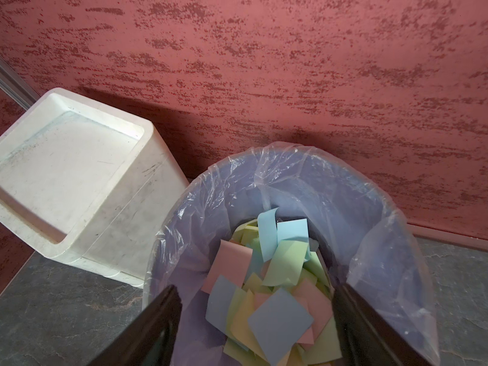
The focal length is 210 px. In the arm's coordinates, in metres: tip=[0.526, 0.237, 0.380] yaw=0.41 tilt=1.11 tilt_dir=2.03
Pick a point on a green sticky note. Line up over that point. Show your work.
Green sticky note: at (285, 267)
Spot straight below the gripper: (270, 327)
Error right in the picture ≈ 0.023 m
Error up in the picture ≈ 0.068 m
Picture right, in the arm's axes = (cos(yaw), sin(yaw)) = (cos(0.41), sin(0.41)) = (0.917, 0.399)
Picture up, in the arm's axes = (-sin(yaw), cos(yaw)) = (-0.399, 0.917)
Move = error right × picture right + error up × picture up = 0.023 × (0.917, 0.399) + 0.068 × (-0.399, 0.917) = (-0.006, 0.072) m
Target = tip + move = (0.526, 0.237) + (-0.006, 0.072) = (0.520, 0.309) m
Distance to move = √((-0.006)² + 0.072²) = 0.072 m
Already lined up (within 0.02 m)? 0.072 ≥ 0.02, so no
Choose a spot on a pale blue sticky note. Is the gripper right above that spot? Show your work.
Pale blue sticky note: at (267, 221)
Spot straight below the gripper: (270, 327)
Error right in the picture ≈ -0.001 m
Error up in the picture ≈ 0.129 m
Picture right, in the arm's axes = (cos(yaw), sin(yaw)) = (cos(0.41), sin(0.41)) = (0.917, 0.399)
Picture up, in the arm's axes = (-sin(yaw), cos(yaw)) = (-0.399, 0.917)
Move = error right × picture right + error up × picture up = -0.001 × (0.917, 0.399) + 0.129 × (-0.399, 0.917) = (-0.052, 0.118) m
Target = tip + move = (0.526, 0.237) + (-0.052, 0.118) = (0.474, 0.355) m
Distance to move = √((-0.052)² + 0.118²) = 0.129 m
Lined up (within 0.02 m)? 0.129 ≥ 0.02, so no
